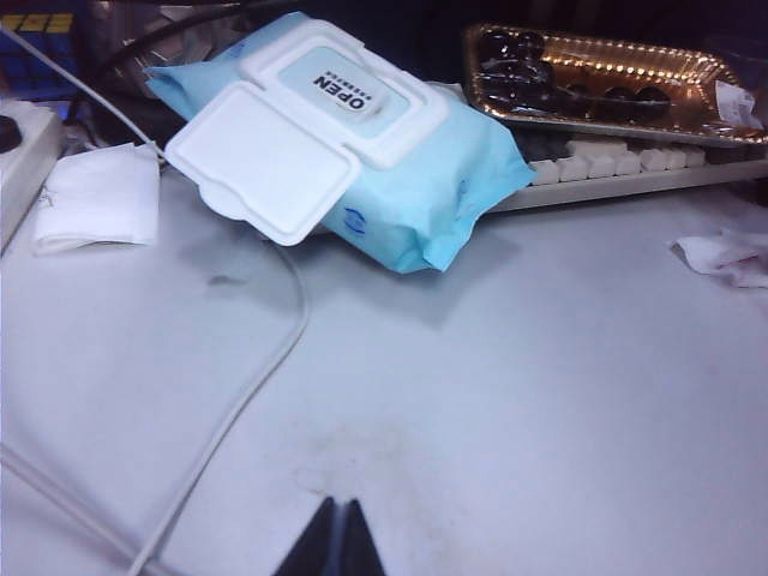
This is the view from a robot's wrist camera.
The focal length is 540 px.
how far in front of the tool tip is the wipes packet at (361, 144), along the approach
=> 23.8 centimetres
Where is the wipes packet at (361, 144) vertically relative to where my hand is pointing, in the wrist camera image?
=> Up: 0.3 centimetres
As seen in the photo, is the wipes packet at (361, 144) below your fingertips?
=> No
